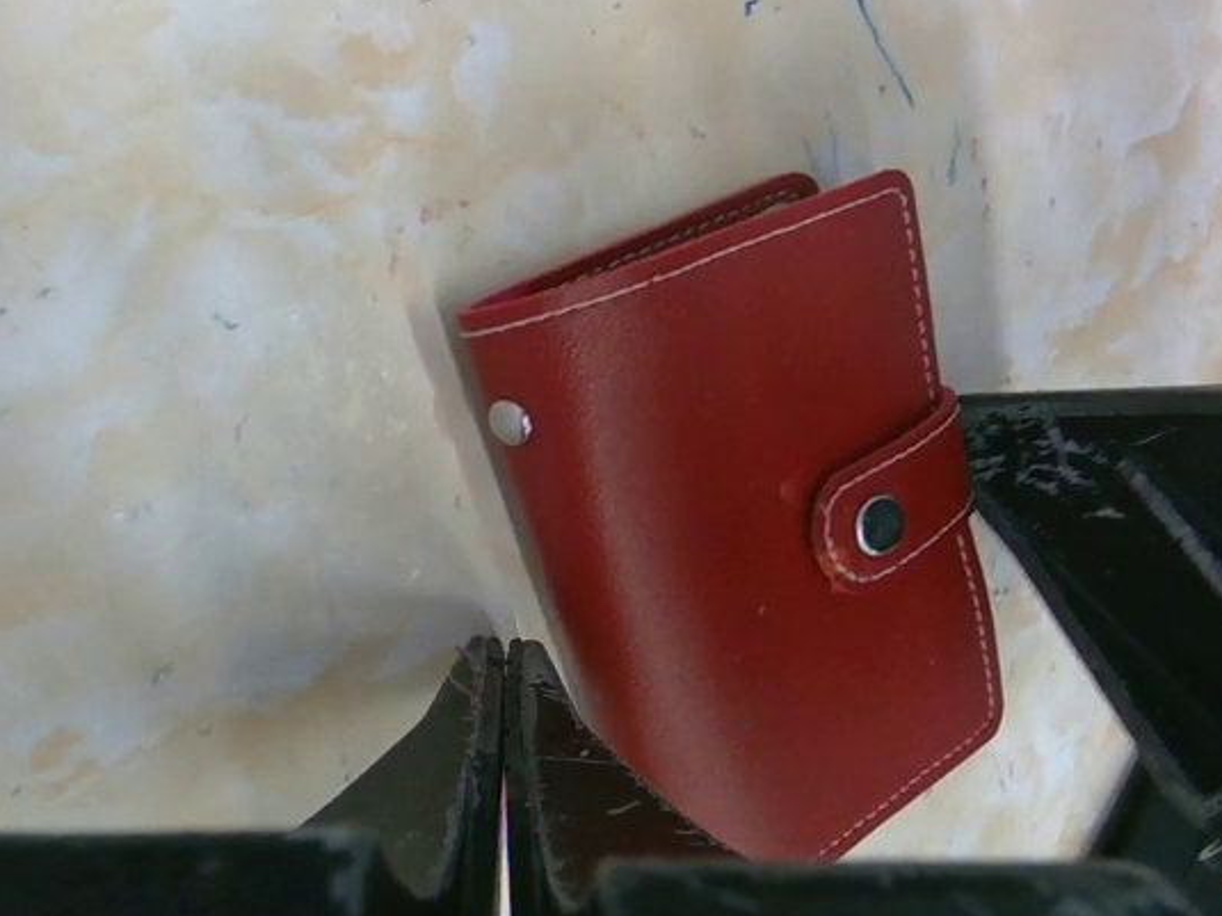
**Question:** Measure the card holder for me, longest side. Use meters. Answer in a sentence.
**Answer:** It's 0.111 meters long.

